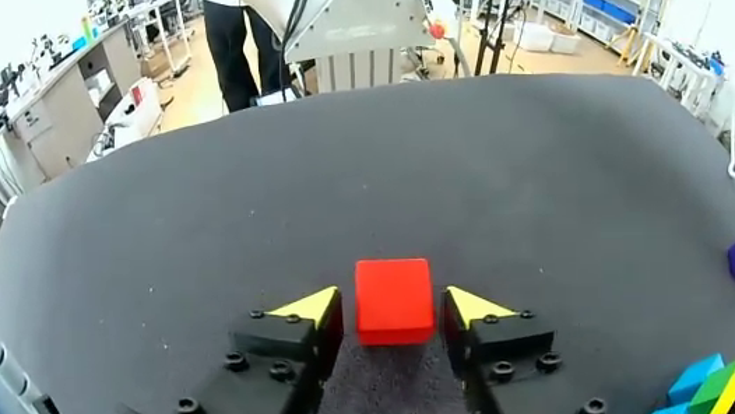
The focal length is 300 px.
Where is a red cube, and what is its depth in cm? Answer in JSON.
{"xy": [396, 298], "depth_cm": 10.6}
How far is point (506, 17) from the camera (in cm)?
120.7
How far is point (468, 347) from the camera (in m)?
0.07
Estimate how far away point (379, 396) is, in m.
0.10
